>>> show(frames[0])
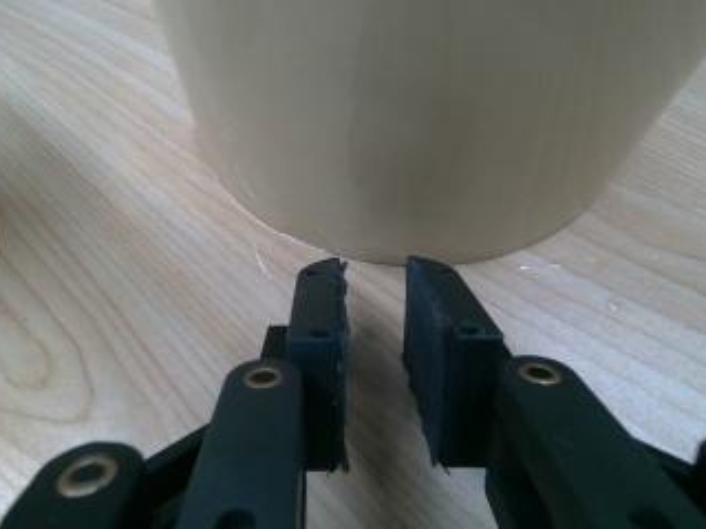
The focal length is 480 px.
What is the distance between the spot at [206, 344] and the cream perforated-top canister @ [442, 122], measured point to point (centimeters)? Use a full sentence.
The cream perforated-top canister @ [442, 122] lies at a distance from the spot at [206, 344] of about 7.2 centimeters.
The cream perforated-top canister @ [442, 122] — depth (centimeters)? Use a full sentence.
In this image, the depth of the cream perforated-top canister @ [442, 122] is roughly 8.7 centimeters.
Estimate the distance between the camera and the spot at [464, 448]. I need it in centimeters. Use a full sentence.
The picture puts the spot at [464, 448] at a depth of 7.4 centimeters.
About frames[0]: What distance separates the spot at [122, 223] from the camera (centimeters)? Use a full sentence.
From the lens, the spot at [122, 223] is about 13.0 centimeters away.
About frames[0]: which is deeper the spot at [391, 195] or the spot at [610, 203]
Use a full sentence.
Of the two, the spot at [391, 195] and the spot at [610, 203], the farther is the spot at [610, 203].
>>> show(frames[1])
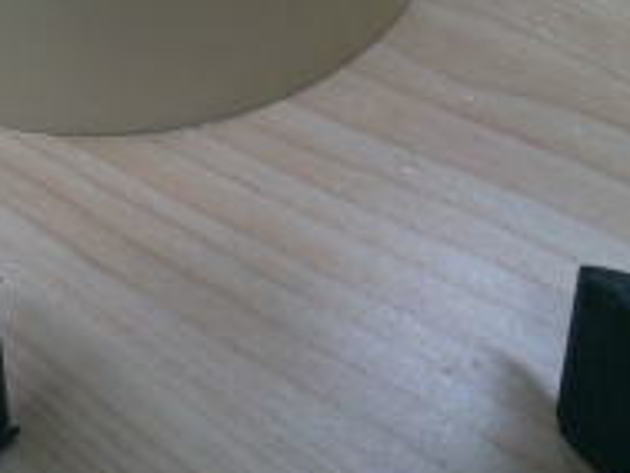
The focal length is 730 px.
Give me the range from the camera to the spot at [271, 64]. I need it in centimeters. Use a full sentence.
In this image, the depth of the spot at [271, 64] is roughly 12.2 centimeters.
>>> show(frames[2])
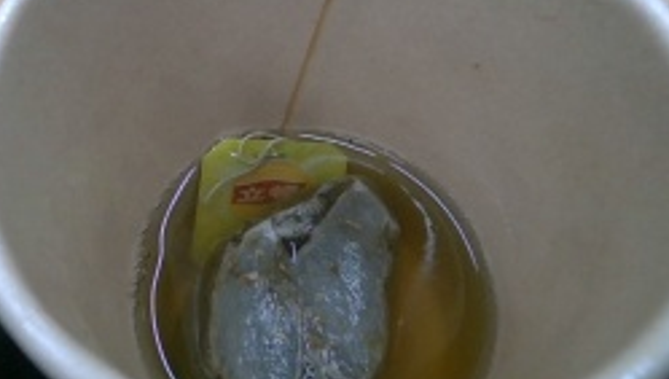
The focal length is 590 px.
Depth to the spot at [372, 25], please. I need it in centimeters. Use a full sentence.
The spot at [372, 25] appears at a camera distance of 11.9 centimeters.
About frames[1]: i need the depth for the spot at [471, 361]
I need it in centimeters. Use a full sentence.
The spot at [471, 361] is at a depth of 10.9 centimeters.
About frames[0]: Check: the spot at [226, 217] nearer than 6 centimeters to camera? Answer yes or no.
No.
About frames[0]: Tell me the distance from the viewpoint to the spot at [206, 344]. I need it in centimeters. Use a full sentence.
The depth at the spot at [206, 344] is 11.1 centimeters.
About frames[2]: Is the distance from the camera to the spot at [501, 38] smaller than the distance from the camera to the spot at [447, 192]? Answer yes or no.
Yes.
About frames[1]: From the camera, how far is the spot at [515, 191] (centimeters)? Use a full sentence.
Seen from the camera, the spot at [515, 191] lies at a depth of 12.6 centimeters.
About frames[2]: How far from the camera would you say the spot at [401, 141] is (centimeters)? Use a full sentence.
The depth at the spot at [401, 141] is 14.4 centimeters.
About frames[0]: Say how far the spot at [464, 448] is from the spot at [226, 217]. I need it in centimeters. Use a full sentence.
The direct distance between the spot at [464, 448] and the spot at [226, 217] works out to 8.8 centimeters.
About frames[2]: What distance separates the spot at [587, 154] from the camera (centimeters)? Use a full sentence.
The spot at [587, 154] is at a depth of 9.2 centimeters.
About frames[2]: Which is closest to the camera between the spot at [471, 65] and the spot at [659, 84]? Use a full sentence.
Measured from the camera, the closer of the spot at [471, 65] and the spot at [659, 84] is the spot at [659, 84].
